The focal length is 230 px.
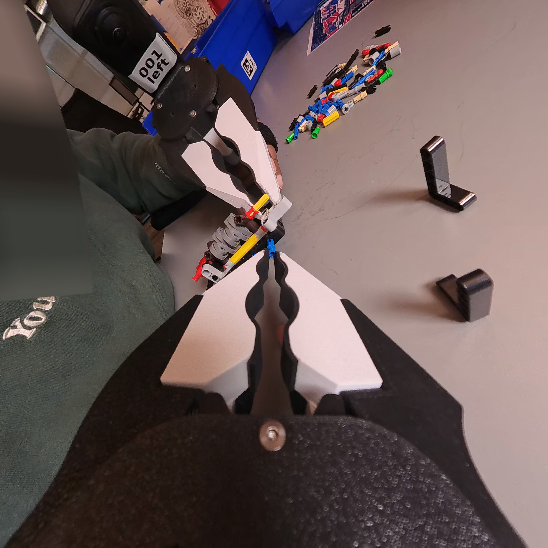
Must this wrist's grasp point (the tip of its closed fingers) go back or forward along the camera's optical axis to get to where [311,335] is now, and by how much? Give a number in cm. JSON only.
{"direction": "back", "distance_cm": 7.5}

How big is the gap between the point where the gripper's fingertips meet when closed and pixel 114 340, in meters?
0.184

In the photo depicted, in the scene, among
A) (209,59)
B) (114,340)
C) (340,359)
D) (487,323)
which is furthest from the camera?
(209,59)

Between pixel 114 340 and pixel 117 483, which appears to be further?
pixel 114 340

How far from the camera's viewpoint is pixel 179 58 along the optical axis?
0.657ft

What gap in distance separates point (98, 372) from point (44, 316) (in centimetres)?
6.5

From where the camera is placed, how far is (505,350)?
9.5cm

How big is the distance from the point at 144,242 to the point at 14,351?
191 mm

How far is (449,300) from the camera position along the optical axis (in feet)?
0.374

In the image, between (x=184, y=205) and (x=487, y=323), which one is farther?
(x=184, y=205)

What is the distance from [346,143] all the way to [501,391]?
0.211m

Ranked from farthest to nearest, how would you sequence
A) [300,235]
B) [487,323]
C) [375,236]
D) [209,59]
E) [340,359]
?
[209,59] → [300,235] → [375,236] → [487,323] → [340,359]

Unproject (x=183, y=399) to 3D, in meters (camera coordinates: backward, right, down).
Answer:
(-0.060, -0.024, 0.033)

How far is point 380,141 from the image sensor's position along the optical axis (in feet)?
0.622

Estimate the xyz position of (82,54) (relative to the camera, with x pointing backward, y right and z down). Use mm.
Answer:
(-4103, -3410, -3919)

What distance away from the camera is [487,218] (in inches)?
4.71

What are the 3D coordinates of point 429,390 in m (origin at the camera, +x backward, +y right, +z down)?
(-0.062, 0.042, 0.031)

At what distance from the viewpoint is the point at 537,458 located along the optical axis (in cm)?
8.0

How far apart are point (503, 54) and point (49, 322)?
395mm

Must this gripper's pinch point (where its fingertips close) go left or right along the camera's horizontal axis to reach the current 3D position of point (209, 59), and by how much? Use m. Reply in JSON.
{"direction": "left", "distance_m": 0.105}

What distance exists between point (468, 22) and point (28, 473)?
0.465 m

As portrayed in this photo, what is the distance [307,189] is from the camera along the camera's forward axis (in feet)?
0.725

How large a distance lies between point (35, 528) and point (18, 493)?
18.5cm

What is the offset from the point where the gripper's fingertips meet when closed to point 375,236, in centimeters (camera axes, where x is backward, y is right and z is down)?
(-0.3, 6.8, -1.1)

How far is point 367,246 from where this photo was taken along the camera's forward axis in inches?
6.13

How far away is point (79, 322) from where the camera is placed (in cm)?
20.8
